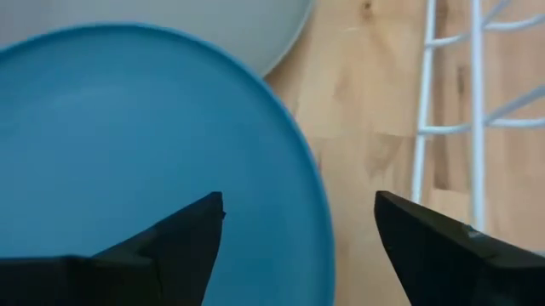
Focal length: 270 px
Looking at this frame, how far are the fingertips from the blue plate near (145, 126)? Roughly is fine.
11 cm
